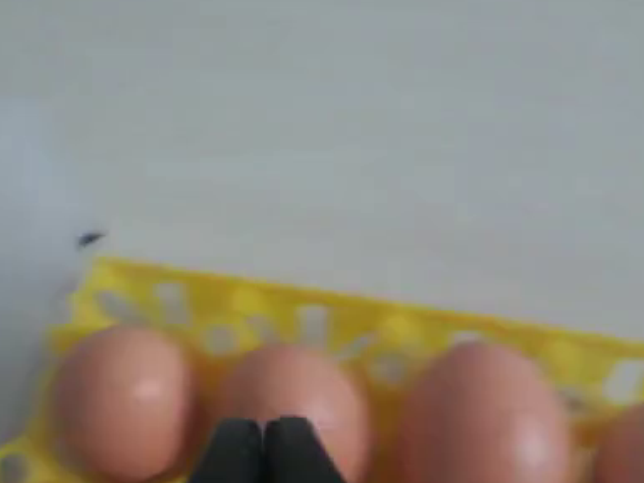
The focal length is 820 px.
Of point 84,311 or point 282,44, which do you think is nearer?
point 84,311

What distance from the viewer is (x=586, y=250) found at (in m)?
0.304

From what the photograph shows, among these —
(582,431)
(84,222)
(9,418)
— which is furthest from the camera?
(84,222)

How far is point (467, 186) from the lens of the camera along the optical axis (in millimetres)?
315

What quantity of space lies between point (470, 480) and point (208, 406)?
7.0 centimetres

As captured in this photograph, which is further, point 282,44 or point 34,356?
point 282,44

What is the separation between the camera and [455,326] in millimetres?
250

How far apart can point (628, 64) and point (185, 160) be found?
181 millimetres

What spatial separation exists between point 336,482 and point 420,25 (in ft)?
0.941

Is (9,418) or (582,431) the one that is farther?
(9,418)

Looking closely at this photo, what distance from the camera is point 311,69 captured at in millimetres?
342

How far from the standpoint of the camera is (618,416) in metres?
0.217

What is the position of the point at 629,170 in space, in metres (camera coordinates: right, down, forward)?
(0.114, -0.026, 0.321)

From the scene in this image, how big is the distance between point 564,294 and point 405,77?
0.355 ft

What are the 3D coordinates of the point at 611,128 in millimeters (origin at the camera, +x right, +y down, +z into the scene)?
(110, -43, 330)

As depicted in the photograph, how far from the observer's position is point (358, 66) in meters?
0.343

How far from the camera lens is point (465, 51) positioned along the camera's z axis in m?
0.348

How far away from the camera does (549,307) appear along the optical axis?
29.2cm

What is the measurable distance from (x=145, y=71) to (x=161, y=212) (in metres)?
0.070

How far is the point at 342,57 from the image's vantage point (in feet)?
1.133

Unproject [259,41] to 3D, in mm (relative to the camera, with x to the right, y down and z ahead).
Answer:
(-27, -85, 349)

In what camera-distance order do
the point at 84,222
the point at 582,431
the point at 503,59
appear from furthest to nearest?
the point at 503,59 > the point at 84,222 > the point at 582,431

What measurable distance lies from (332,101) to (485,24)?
75 millimetres
